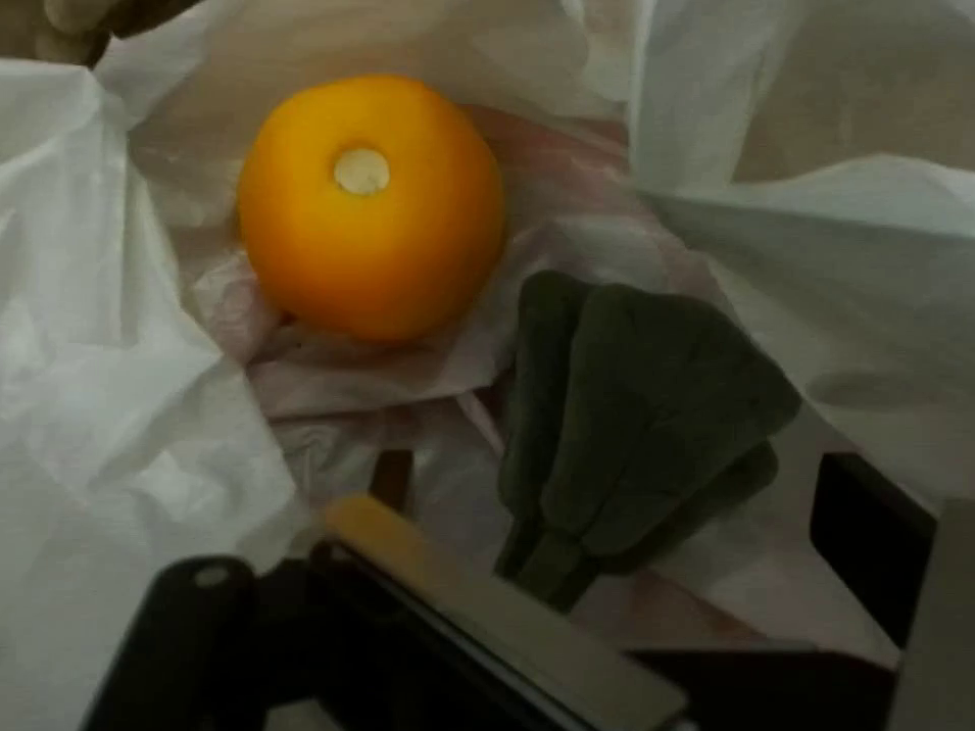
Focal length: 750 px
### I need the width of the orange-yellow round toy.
73 mm

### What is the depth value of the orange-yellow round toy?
195 mm

